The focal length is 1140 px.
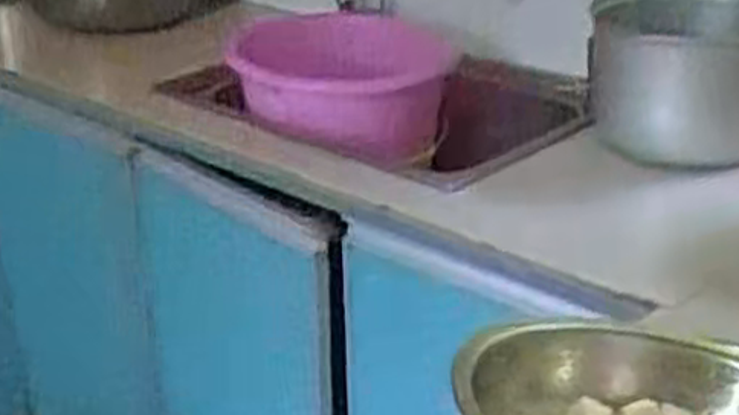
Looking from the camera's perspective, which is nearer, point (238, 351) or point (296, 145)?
point (296, 145)

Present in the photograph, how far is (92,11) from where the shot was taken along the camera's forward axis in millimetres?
2036

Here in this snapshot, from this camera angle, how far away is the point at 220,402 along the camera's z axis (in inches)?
66.37

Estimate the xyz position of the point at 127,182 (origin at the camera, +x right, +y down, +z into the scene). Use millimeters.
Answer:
(-329, -33, 1551)

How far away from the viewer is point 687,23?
134.5 centimetres

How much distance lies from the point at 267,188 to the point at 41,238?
49.4cm

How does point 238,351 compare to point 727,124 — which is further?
point 238,351

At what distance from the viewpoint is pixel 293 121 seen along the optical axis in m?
1.49

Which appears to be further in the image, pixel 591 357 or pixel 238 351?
pixel 238 351

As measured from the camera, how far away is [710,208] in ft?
3.88

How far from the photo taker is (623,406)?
0.78m

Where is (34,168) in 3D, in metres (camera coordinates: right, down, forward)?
(-0.478, -0.055, 1.626)

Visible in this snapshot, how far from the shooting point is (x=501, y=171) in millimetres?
1249

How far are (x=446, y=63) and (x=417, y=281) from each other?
0.31 meters

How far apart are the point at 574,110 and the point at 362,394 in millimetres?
445

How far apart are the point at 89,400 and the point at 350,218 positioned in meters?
0.76

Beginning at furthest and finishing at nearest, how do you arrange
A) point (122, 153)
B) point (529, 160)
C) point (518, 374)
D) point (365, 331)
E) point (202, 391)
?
point (202, 391)
point (122, 153)
point (365, 331)
point (529, 160)
point (518, 374)

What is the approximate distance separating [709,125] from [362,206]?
0.41 metres

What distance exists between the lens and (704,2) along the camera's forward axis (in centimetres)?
131.8

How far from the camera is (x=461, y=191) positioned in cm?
124.8

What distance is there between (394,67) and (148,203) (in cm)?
37.5

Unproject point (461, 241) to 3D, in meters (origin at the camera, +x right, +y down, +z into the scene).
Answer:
(0.100, 0.038, 1.238)

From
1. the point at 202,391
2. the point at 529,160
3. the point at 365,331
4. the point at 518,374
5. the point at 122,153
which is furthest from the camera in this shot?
the point at 202,391
